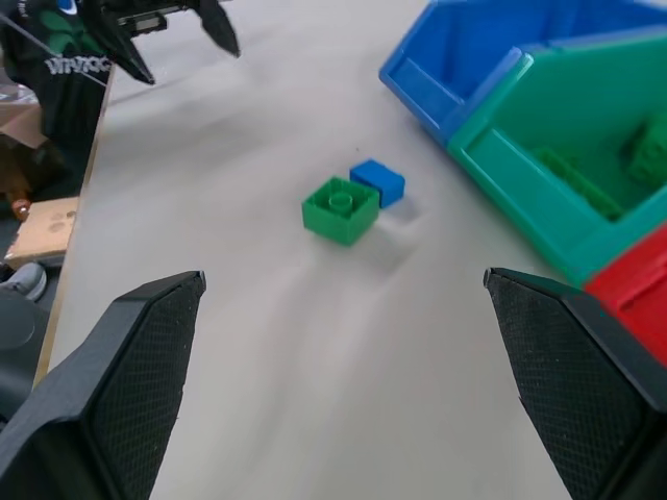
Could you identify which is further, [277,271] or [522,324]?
[277,271]

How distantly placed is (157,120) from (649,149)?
1.141 feet

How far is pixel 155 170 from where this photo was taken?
11.37 inches

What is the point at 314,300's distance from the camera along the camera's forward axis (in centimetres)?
20.5

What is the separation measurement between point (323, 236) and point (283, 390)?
9.1 cm

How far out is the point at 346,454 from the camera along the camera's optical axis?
6.01 inches

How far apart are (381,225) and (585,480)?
182 mm

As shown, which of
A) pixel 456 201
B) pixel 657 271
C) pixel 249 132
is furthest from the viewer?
pixel 249 132

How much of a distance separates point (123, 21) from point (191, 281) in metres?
0.31

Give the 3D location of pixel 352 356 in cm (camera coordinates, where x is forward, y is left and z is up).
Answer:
(18.2, -1.1, -4.8)

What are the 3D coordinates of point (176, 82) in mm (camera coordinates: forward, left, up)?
(390, 143, 159)

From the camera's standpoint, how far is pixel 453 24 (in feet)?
0.99

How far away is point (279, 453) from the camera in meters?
0.15

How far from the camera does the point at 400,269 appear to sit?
0.709 ft

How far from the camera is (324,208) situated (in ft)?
0.77

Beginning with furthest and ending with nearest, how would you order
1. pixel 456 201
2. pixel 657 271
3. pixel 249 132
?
pixel 249 132 → pixel 456 201 → pixel 657 271

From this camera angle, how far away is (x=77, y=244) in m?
0.24

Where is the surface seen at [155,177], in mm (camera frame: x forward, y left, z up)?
(283, 118, 49)

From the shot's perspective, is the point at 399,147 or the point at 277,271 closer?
the point at 277,271

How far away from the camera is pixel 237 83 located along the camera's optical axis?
38.2cm

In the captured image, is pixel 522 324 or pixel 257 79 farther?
pixel 257 79

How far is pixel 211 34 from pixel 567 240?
322 mm

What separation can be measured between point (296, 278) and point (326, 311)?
27mm
